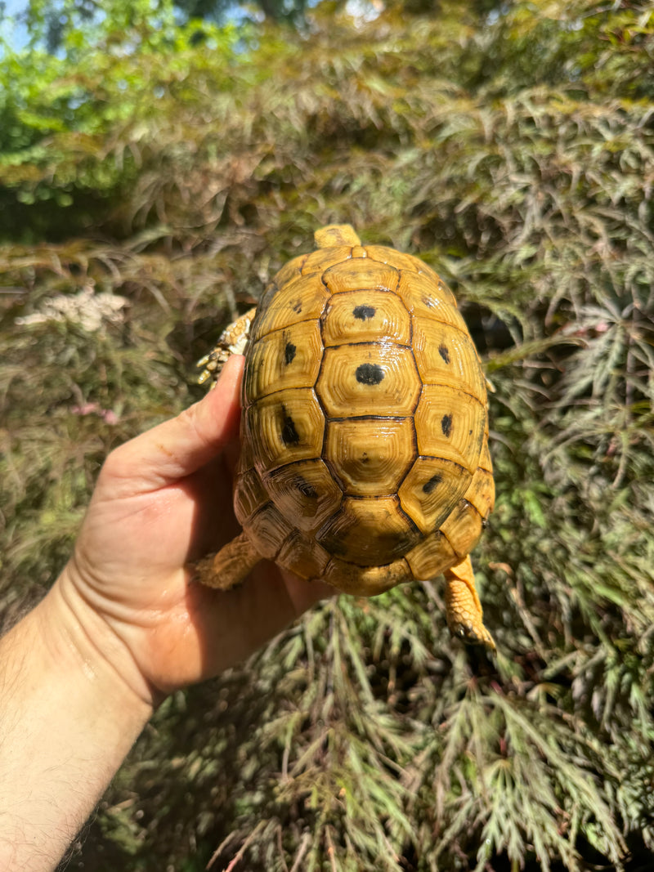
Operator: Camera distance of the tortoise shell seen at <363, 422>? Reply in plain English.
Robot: The depth is 0.224 m.
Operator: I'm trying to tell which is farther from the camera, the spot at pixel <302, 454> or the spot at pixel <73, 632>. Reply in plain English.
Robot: Probably the spot at pixel <73, 632>.
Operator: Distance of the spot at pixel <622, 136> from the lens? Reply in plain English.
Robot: Somewhere near 0.328 m.
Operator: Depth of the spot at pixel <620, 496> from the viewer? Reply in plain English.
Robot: That's 0.316 m.
